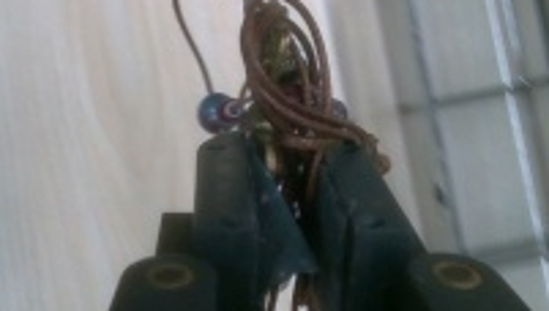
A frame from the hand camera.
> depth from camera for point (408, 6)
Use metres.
about 0.228 m
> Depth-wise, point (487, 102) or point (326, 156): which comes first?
point (326, 156)
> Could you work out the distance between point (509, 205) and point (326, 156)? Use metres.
about 0.153 m
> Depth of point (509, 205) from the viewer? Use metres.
about 0.235 m
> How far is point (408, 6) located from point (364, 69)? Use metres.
about 0.029 m
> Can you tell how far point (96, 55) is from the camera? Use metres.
about 0.216 m
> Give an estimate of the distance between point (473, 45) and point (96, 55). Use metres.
about 0.142 m
